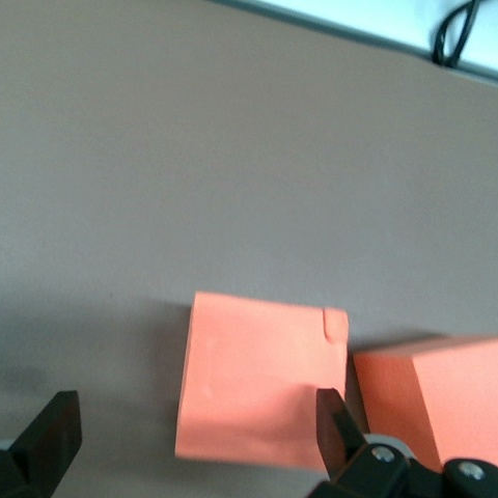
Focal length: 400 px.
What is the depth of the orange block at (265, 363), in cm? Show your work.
True size ≈ 5.9 cm
Opposite edges: (253, 463), (273, 303)
Size in pixels = sqrt((273 - 253)^2 + (463 - 303)^2) = 161 px
Distance = focal length * true size / size in pixels = 400 * 5.9 / 161 = 14.7 cm
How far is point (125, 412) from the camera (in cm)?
19.9
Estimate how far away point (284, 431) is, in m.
0.147
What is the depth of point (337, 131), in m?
0.247
